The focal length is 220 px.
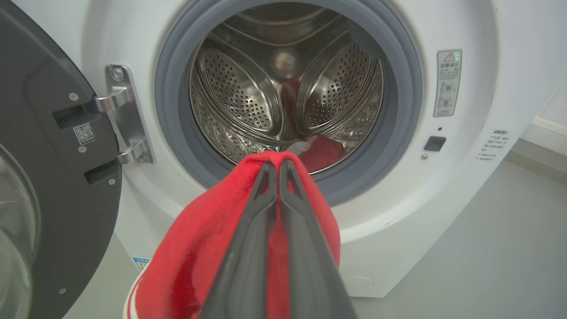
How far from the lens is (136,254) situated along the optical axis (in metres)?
0.46

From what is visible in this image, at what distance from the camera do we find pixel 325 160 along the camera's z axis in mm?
537

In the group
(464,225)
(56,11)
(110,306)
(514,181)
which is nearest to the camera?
(56,11)

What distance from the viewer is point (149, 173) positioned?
351 millimetres

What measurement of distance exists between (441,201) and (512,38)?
0.777 ft

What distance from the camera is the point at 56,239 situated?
242mm

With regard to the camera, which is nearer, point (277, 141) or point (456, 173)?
point (456, 173)

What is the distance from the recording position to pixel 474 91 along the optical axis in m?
0.25

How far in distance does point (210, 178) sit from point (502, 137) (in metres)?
0.41

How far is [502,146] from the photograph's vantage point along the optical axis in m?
0.28

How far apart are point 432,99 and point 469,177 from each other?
0.462 feet

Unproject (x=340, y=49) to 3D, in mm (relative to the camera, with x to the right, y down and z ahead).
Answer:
(162, -289, 603)

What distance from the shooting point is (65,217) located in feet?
0.80

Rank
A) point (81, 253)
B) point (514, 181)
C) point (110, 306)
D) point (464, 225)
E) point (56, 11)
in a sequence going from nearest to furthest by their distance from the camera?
point (56, 11) → point (81, 253) → point (110, 306) → point (464, 225) → point (514, 181)

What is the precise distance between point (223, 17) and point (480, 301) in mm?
922

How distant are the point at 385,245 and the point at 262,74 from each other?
525 millimetres

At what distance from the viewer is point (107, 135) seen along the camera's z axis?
0.25 meters

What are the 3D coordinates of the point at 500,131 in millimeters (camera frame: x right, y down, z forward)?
(276, -29, 266)

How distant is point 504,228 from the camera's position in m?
0.81

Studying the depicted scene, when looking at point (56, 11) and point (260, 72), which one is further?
point (260, 72)

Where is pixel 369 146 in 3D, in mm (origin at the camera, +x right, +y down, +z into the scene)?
(142, -12, 357)

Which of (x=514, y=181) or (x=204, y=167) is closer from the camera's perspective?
(x=204, y=167)

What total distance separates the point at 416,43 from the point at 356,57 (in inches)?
16.48
